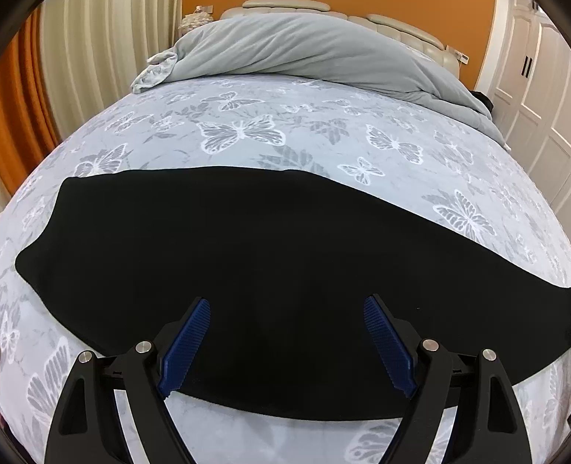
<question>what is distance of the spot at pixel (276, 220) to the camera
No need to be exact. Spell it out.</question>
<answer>Two hundred nine millimetres</answer>
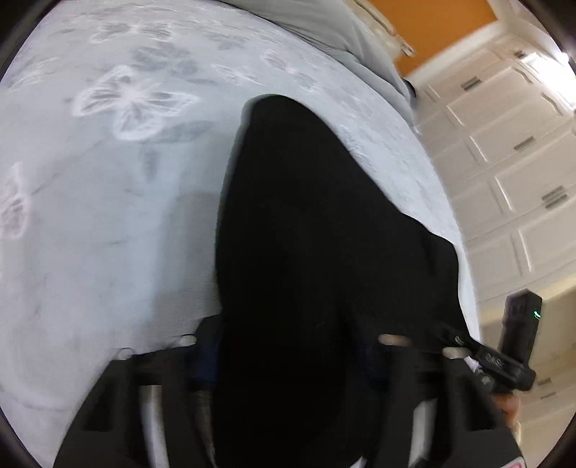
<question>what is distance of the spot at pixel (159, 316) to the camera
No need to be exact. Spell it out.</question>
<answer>Ninety-four millimetres</answer>
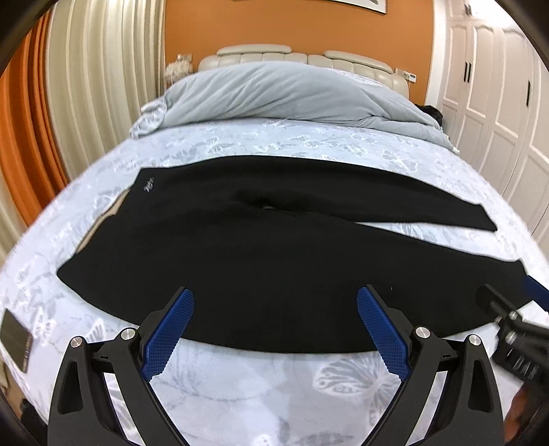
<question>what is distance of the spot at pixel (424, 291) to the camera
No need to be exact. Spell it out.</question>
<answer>Two hundred twenty-seven millimetres</answer>
